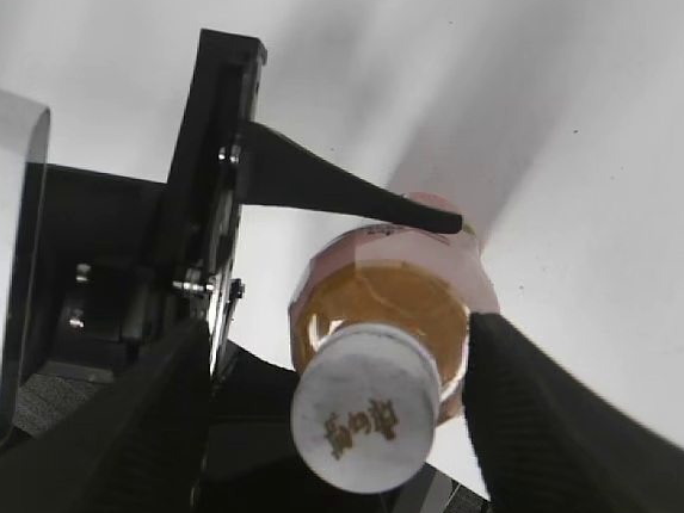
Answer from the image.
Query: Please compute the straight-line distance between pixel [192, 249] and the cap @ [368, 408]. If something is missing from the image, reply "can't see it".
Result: 0.081 meters
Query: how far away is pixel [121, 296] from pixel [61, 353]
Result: 0.036 meters
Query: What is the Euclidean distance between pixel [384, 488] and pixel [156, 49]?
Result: 0.295 meters
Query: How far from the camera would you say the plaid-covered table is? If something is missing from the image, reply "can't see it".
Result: can't see it
